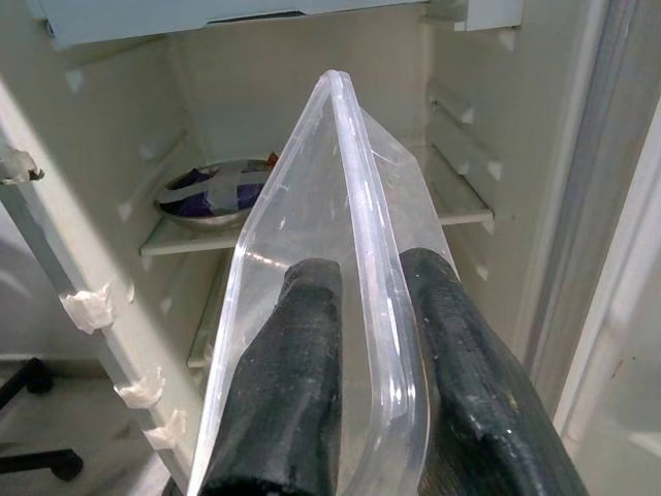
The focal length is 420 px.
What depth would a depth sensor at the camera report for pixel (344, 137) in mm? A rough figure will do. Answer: The depth is 114 millimetres.
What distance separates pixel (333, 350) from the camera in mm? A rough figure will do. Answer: 63 millimetres, roughly.
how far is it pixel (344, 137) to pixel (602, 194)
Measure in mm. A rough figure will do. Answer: approx 242 millimetres
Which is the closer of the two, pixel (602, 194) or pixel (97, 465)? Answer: Pixel (602, 194), it seems.
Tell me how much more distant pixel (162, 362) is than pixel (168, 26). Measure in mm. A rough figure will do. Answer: The gap is 141 millimetres.
